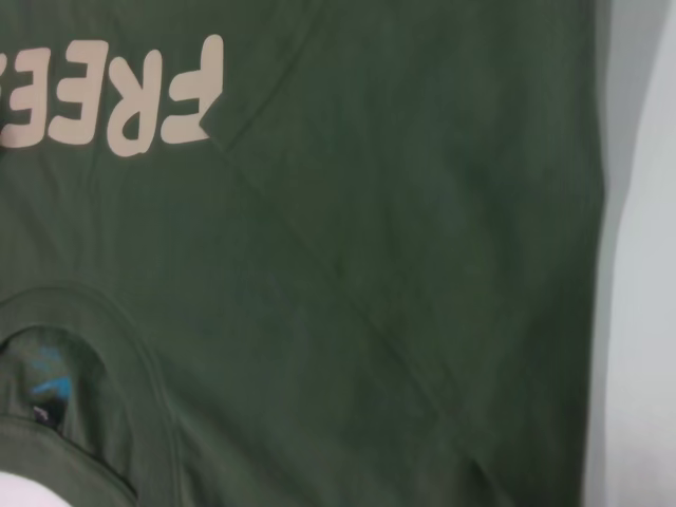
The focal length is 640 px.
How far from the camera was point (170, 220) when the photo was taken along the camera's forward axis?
288 millimetres

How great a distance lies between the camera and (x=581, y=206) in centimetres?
20.5

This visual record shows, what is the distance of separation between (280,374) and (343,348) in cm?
3.0

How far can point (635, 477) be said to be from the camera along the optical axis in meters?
0.192

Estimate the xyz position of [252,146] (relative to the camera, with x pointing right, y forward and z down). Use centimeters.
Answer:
(-3.8, 27.0, -4.6)

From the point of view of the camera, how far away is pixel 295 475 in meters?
0.245

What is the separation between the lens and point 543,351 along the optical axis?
0.207 metres

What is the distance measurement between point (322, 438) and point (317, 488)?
1.8 cm

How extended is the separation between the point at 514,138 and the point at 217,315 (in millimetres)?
140

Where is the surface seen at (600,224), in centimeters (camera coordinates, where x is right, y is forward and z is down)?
(8.1, 20.3, -1.0)

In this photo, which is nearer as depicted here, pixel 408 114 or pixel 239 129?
pixel 408 114

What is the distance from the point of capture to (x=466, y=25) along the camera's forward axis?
8.95 inches

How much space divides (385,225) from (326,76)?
0.219ft

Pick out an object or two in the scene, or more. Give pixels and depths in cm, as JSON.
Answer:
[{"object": "shirt", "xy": [369, 263], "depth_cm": 23.9}]

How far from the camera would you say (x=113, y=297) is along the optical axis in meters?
0.301

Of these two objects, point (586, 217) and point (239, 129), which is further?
point (239, 129)

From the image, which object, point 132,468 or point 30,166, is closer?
point 132,468

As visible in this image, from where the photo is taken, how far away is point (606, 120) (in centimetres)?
20.5
